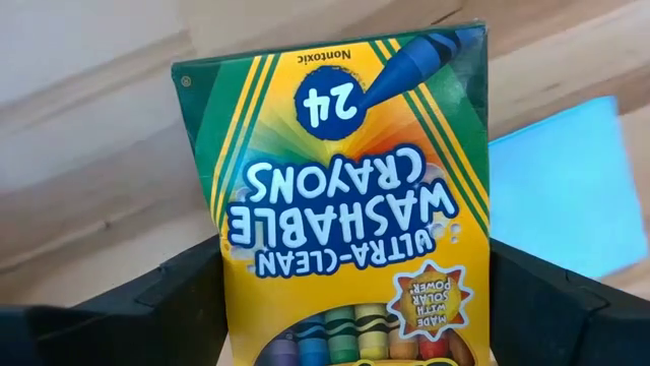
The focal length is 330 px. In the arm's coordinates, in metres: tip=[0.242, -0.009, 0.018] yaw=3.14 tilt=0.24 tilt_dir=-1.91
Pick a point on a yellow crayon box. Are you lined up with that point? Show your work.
Yellow crayon box: pixel (350, 193)
Going straight down, the gripper lands at: (357, 243)
Offset right in the picture ≈ -0.007 m
Offset up in the picture ≈ 0.021 m
Picture right, in the arm's axes = (cos(yaw), sin(yaw)) = (cos(3.14), sin(3.14)) = (-1.000, 0.002)
Picture up, in the arm's axes = (-sin(yaw), cos(yaw)) = (-0.002, -1.000)
Move = offset right * picture right + offset up * picture up = -0.007 * (-1.000, 0.002) + 0.021 * (-0.002, -1.000) = (0.007, -0.021) m
New position = tip + move = (0.242, -0.009) + (0.007, -0.021) = (0.249, -0.030) m
Distance to move = sqrt(0.007^2 + (-0.021)^2) = 0.022 m
Lined up (within 0.02 m)? 0.022 >= 0.02, so no
